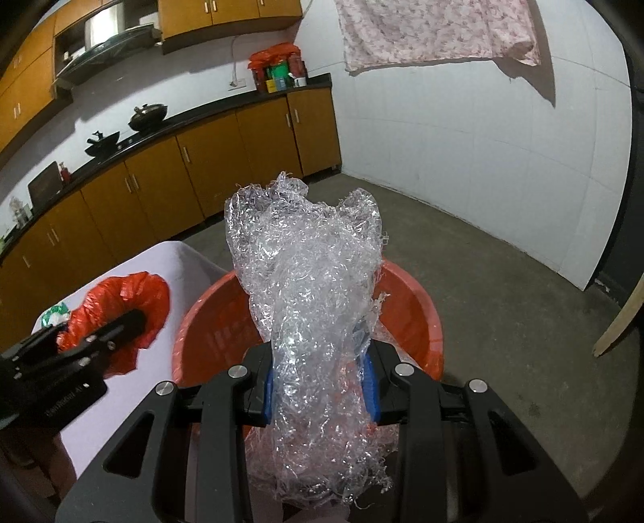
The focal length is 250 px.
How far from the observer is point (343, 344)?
0.095m

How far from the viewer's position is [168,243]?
432 millimetres

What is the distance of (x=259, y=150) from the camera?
1.551 m

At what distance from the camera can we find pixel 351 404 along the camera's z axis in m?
0.084

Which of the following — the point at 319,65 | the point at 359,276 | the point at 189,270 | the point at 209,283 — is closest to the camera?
the point at 359,276

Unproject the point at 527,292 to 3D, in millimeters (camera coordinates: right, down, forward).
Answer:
(831, 123, 742)

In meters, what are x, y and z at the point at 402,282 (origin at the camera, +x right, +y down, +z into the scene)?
(0.090, 0.023, 0.269)

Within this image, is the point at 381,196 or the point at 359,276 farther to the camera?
the point at 381,196

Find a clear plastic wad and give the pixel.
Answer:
[310, 290]

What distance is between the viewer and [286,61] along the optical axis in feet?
5.029

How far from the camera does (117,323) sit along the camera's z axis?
112 millimetres

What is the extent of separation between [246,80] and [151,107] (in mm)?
898

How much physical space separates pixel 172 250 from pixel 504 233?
1.326m

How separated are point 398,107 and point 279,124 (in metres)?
0.812

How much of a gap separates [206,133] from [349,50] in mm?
1071

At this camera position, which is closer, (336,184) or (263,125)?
(263,125)

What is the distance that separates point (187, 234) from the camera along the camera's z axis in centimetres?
159.5

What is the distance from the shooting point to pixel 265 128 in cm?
149.2
